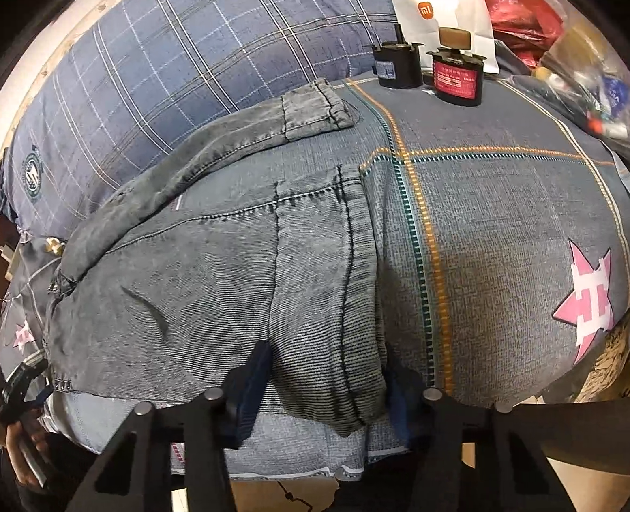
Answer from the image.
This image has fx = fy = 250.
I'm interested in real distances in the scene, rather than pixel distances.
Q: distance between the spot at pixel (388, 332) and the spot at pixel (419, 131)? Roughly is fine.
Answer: Roughly 177 millimeters.
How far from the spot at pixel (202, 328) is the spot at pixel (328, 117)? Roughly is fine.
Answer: Roughly 211 millimeters.
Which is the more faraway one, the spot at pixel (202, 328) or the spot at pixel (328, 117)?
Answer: The spot at pixel (328, 117).
